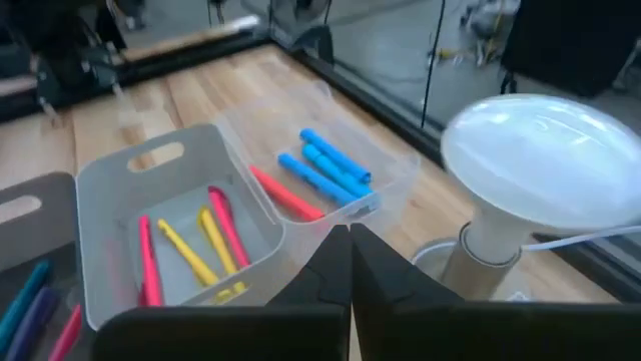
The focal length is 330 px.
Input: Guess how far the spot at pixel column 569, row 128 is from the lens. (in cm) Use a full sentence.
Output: The depth of the spot at pixel column 569, row 128 is 15.4 centimetres.
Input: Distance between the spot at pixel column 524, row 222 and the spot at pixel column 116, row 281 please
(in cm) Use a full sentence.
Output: The segment joining the spot at pixel column 524, row 222 and the spot at pixel column 116, row 281 has a length of 28.4 centimetres.
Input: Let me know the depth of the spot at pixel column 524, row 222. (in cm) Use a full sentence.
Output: The distance between the lens and the spot at pixel column 524, row 222 is 14.3 centimetres.
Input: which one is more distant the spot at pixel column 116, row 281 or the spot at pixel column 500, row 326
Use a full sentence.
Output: Of the spot at pixel column 116, row 281 and the spot at pixel column 500, row 326, the more distant from the viewpoint is the spot at pixel column 116, row 281.
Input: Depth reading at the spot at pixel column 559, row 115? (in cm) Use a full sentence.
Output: The scene depth at the spot at pixel column 559, row 115 is 16.2 centimetres.
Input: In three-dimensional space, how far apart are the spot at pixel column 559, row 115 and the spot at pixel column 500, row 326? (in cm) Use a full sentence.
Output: The Euclidean distance from the spot at pixel column 559, row 115 to the spot at pixel column 500, row 326 measures 16.9 centimetres.
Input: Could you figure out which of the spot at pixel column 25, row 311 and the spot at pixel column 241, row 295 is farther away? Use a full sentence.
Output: Between the spot at pixel column 25, row 311 and the spot at pixel column 241, row 295, the one lying at greater depth is the spot at pixel column 25, row 311.
